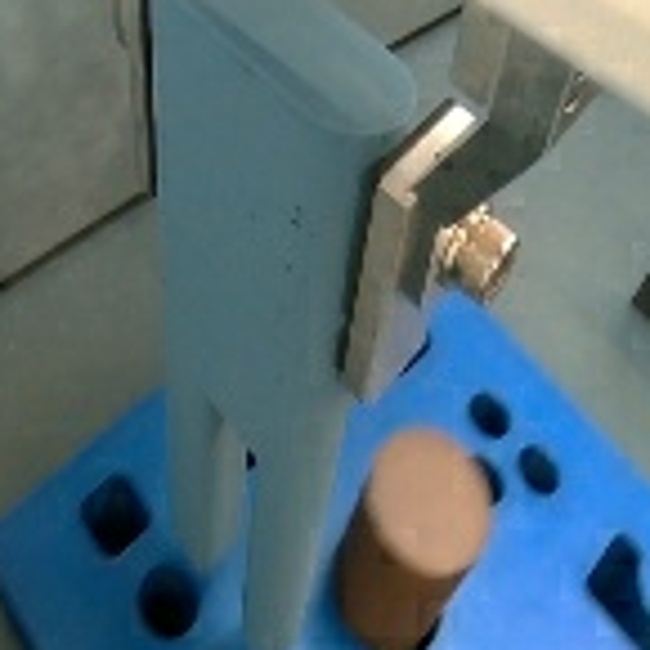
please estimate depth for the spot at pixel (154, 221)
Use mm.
About 401 mm.

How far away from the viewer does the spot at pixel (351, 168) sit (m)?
0.113 m or so.

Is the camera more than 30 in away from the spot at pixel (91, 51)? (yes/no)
no

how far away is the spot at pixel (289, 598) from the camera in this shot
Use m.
Depth: 0.194 m.

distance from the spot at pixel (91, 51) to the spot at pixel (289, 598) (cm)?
Around 27.5 cm, point to point.

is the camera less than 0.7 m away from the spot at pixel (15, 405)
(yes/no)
yes

